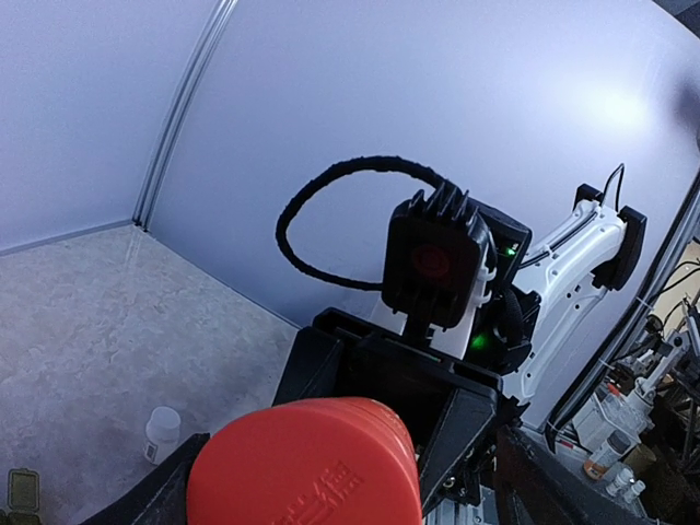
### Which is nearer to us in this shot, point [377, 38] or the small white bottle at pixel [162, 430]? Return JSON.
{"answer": "small white bottle at pixel [162, 430]"}

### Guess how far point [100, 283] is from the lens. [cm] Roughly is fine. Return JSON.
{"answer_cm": 51}

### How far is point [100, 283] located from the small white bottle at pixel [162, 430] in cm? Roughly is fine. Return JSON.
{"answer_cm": 32}

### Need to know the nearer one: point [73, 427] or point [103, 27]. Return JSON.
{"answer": "point [73, 427]"}

